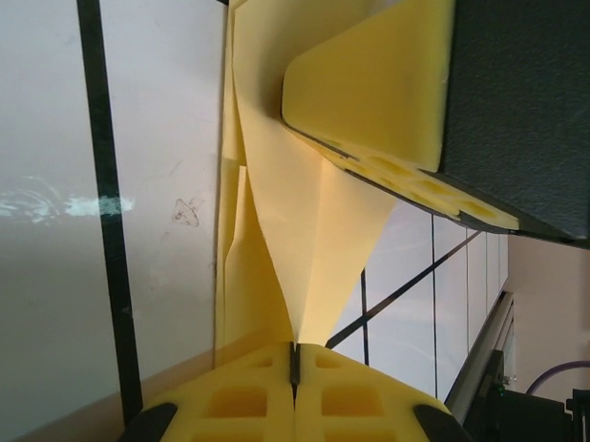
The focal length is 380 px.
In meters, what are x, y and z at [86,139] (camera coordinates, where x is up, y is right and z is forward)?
(0.014, -0.035, 0.063)

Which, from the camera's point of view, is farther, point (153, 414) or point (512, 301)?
point (512, 301)

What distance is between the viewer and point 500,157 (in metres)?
0.071

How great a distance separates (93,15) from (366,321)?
0.438ft

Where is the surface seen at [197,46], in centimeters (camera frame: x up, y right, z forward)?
(3.8, -2.1, 8.2)

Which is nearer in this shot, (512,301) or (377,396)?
(377,396)

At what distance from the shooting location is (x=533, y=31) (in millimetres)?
68

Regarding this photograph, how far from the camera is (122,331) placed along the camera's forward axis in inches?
2.67

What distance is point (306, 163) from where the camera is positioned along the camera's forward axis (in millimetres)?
110

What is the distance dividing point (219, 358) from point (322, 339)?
4.6cm

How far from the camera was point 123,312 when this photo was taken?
6.8cm

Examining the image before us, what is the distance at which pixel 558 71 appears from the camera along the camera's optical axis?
0.069 meters

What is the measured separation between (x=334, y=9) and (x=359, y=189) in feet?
0.198

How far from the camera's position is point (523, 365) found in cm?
62.3

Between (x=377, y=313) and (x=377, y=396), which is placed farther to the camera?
(x=377, y=313)

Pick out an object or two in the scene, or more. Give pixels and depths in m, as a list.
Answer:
- paper (283, 213): 0.101 m

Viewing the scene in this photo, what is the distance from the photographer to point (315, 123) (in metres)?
0.085

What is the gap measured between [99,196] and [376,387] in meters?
0.060
